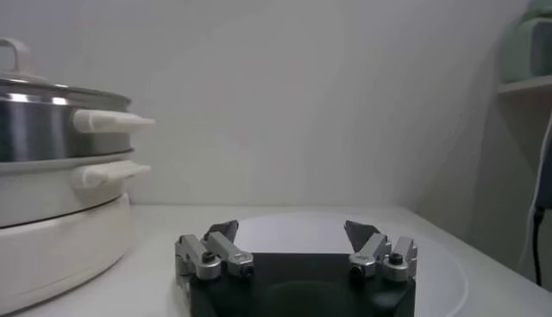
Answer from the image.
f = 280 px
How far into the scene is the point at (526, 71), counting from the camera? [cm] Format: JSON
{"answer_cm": 66.5}
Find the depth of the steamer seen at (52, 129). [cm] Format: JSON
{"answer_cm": 27.7}
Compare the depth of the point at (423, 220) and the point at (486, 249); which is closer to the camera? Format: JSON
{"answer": "point at (423, 220)"}
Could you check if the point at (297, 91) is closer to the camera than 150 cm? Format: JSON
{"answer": true}
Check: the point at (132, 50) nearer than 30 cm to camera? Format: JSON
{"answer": false}
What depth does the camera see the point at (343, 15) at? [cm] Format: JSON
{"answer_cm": 64.4}
